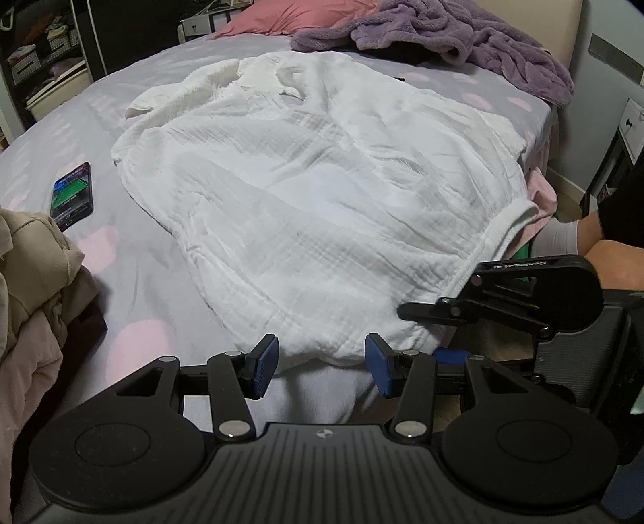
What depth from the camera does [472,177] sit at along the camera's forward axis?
30.3 centimetres

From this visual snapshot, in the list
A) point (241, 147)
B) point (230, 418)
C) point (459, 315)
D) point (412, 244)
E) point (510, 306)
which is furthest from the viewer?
point (241, 147)

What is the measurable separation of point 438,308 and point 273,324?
0.11 meters

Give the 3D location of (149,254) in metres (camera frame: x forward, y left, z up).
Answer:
(0.263, 0.175, 0.014)

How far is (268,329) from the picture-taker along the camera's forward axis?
19.9 cm

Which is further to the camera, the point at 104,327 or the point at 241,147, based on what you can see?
the point at 241,147

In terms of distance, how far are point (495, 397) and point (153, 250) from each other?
0.30 m

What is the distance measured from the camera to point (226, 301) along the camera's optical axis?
212 millimetres

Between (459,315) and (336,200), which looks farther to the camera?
(336,200)

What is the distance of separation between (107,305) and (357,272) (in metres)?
0.23

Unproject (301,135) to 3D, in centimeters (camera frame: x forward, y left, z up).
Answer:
(32.8, 2.8, 15.6)

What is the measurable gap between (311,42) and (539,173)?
2.230 ft

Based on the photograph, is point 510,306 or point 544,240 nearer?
point 510,306

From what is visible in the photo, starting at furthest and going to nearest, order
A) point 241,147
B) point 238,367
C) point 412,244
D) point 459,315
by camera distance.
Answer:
point 241,147, point 412,244, point 459,315, point 238,367

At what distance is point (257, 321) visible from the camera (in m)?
0.20

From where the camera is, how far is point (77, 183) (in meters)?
0.34

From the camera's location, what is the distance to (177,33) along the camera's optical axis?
171.5 cm

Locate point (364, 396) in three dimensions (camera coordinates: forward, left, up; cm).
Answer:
(19.6, -2.7, -8.8)

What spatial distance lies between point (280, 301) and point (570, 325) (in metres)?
0.20

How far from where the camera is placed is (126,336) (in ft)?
0.69

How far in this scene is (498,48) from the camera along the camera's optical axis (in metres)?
0.64

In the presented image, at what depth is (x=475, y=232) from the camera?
268 mm

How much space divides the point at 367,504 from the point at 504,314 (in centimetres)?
15.0
